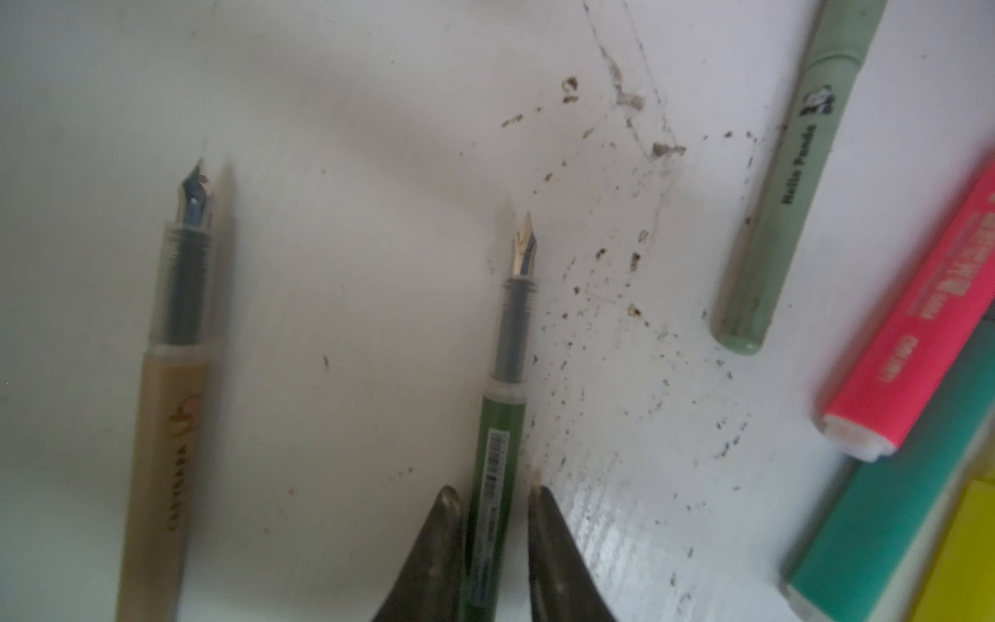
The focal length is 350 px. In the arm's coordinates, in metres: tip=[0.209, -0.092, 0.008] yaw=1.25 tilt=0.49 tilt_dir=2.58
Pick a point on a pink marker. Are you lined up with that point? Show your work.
Pink marker: pixel (882, 398)
Going straight down, the gripper lands at: (493, 511)
Error right in the image: about 0.106 m
Error up in the image: about 0.028 m
Image right, in the arm's axes = (cos(yaw), sin(yaw)) = (cos(1.25), sin(1.25)) = (0.315, 0.949)
Image up, in the arm's axes = (-sin(yaw), cos(yaw)) = (-0.949, 0.315)
Move = error right * image right + error up * image up = 0.106 * (0.315, 0.949) + 0.028 * (-0.949, 0.315) = (0.007, 0.109) m
New position = tip + move = (0.209, -0.092) + (0.007, 0.109) = (0.216, 0.017) m
Distance to move = sqrt(0.007^2 + 0.109^2) = 0.109 m
Lined up (within 0.02 m)? 0.109 >= 0.02, so no
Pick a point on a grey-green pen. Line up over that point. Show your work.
Grey-green pen: pixel (848, 20)
Going straight down, the gripper lands at: (493, 511)
Error right in the image: about 0.096 m
Error up in the image: about 0.125 m
Image right, in the arm's axes = (cos(yaw), sin(yaw)) = (cos(1.25), sin(1.25)) = (0.315, 0.949)
Image up, in the arm's axes = (-sin(yaw), cos(yaw)) = (-0.949, 0.315)
Move = error right * image right + error up * image up = 0.096 * (0.315, 0.949) + 0.125 * (-0.949, 0.315) = (-0.088, 0.130) m
New position = tip + move = (0.209, -0.092) + (-0.088, 0.130) = (0.121, 0.038) m
Distance to move = sqrt((-0.088)^2 + 0.130^2) = 0.157 m
Lined up to begin with (within 0.02 m)? 0.157 >= 0.02, so no
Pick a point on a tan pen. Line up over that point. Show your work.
Tan pen: pixel (174, 366)
Going straight down, the gripper lands at: (493, 511)
Error right in the image: about -0.078 m
Error up in the image: about 0.038 m
Image right, in the arm's axes = (cos(yaw), sin(yaw)) = (cos(1.25), sin(1.25)) = (0.315, 0.949)
Image up, in the arm's axes = (-sin(yaw), cos(yaw)) = (-0.949, 0.315)
Move = error right * image right + error up * image up = -0.078 * (0.315, 0.949) + 0.038 * (-0.949, 0.315) = (-0.061, -0.062) m
New position = tip + move = (0.209, -0.092) + (-0.061, -0.062) = (0.148, -0.154) m
Distance to move = sqrt((-0.061)^2 + (-0.062)^2) = 0.087 m
Lined up to begin with (within 0.02 m)? 0.087 >= 0.02, so no
